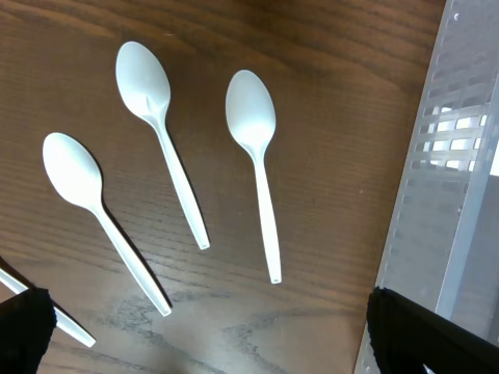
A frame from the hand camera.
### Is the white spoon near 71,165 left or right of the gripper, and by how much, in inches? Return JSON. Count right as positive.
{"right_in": -4.1}

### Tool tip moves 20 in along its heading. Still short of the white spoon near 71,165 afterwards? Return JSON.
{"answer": false}

